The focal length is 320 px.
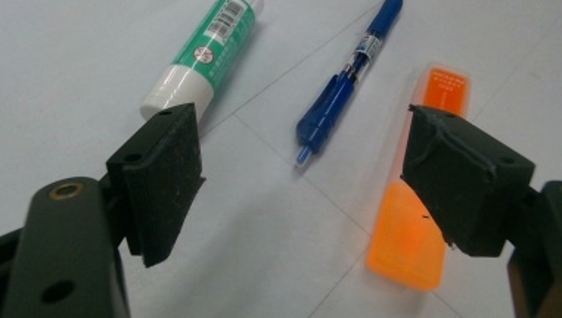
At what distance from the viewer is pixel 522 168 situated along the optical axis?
7.1cm

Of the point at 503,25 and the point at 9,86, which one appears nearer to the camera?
the point at 9,86

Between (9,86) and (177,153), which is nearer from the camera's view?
(177,153)

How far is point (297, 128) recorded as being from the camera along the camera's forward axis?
0.156 metres

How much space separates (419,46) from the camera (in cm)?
19.3

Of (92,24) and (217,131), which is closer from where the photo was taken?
(217,131)

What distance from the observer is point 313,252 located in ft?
0.443

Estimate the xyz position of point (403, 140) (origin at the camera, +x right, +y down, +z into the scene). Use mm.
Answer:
(61, -9, 160)

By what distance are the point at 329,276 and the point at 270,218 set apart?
0.113ft

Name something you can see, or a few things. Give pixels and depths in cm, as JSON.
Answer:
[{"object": "orange highlighter", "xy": [406, 240], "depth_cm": 12.3}, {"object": "glue stick", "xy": [205, 46], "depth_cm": 15.5}, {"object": "blue pen", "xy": [345, 86], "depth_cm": 16.5}]

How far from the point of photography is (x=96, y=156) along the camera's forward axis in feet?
0.502

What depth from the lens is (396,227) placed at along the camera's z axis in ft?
0.411

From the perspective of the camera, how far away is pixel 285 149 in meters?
0.158

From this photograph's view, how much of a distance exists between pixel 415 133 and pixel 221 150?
0.091 meters

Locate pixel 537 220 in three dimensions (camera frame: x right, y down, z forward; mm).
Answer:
(54, 13, 67)

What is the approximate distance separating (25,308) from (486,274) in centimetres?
15.2

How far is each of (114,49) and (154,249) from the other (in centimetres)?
15.1

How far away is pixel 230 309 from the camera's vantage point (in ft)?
0.406
